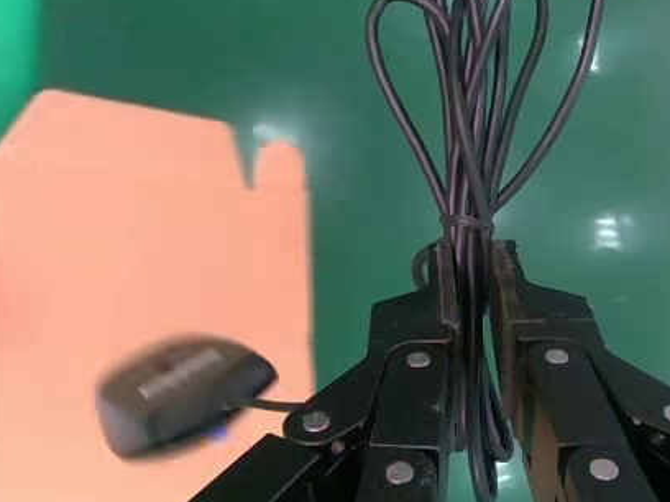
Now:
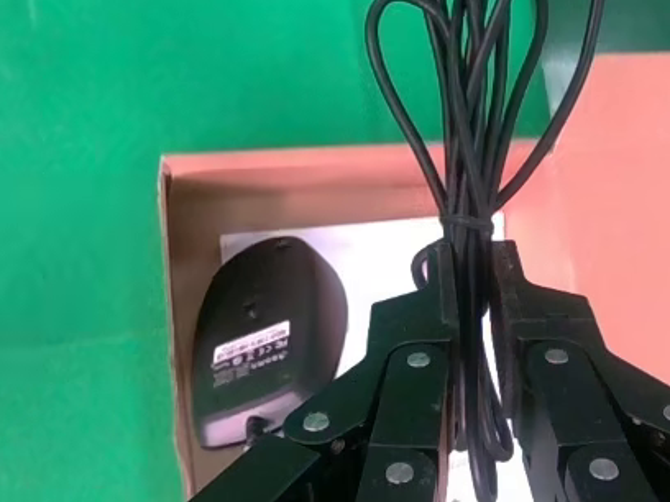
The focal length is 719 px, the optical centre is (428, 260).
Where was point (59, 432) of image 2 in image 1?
out of view
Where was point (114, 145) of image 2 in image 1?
out of view
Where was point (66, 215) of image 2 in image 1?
out of view
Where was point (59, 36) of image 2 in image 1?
out of view
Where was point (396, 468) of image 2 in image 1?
on the gripper
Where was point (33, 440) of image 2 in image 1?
out of view
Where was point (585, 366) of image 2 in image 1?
on the gripper
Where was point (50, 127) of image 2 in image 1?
out of view
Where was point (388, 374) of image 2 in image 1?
on the gripper
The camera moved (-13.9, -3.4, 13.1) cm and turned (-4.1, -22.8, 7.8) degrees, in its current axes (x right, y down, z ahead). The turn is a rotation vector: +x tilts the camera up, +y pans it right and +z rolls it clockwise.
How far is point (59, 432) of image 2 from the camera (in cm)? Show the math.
In image 1: out of view, so can't triangulate
Estimated depth ≈ 30.4 cm
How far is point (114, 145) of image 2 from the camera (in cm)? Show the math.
In image 1: out of view, so can't triangulate
Estimated depth ≈ 32.9 cm
